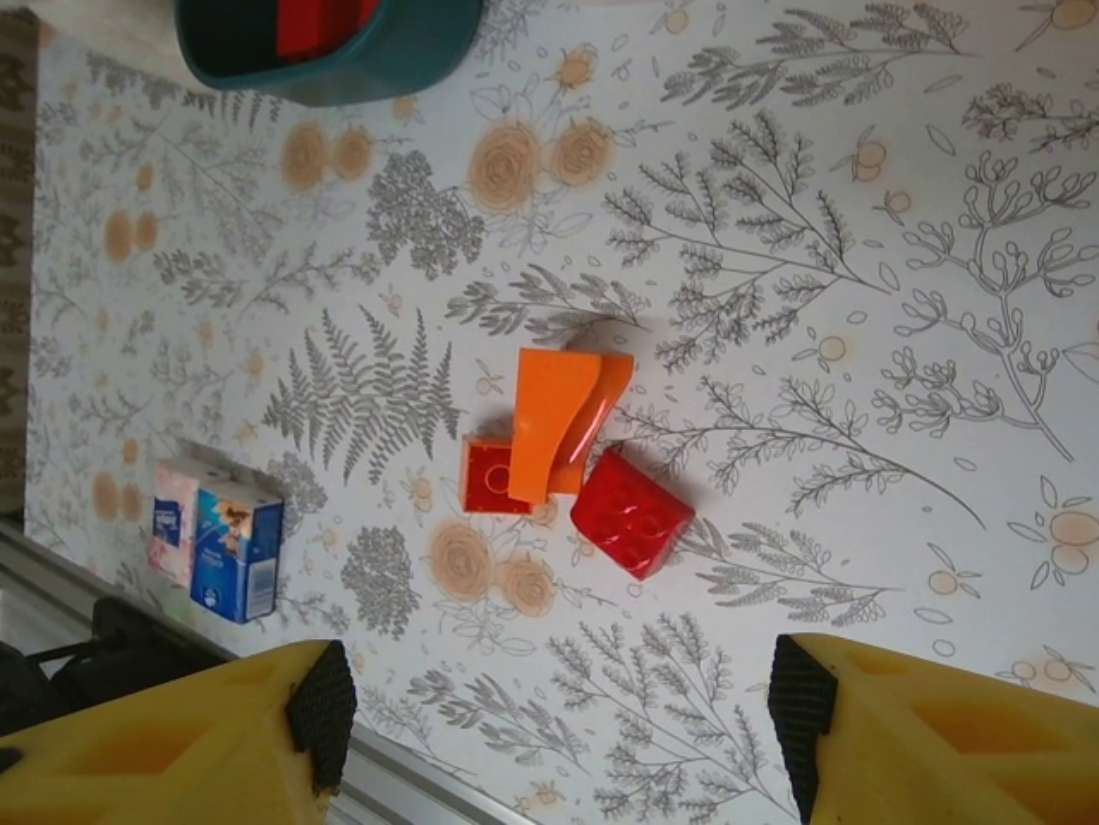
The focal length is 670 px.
Would an on-camera flash light the red square near column 629, row 509 less strongly than the packet near column 217, row 537?
a. yes
b. no
Answer:
b
If the photo were rotated 180 degrees, which side would the packet near column 217, row 537 end up on, right or left?
a. left
b. right
Answer:
b
First claim: the red square near column 629, row 509 is closer to the camera than the packet near column 217, row 537. Second claim: the packet near column 217, row 537 is closer to the camera than the red square near column 629, row 509. Which should be accepted, the first claim or the second claim?
a. the second claim
b. the first claim
Answer:
b
If a scanner moves across this frame left to right, which of the packet near column 217, row 537 or the red square near column 629, row 509 gets scanned earlier?
a. the packet
b. the red square
Answer:
a
